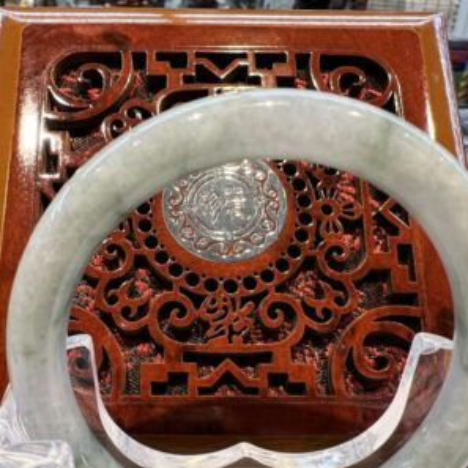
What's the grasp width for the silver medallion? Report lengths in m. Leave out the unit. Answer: 0.024
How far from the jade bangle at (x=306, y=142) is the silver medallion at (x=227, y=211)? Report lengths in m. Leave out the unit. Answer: 0.058
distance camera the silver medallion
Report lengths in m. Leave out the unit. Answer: 0.217
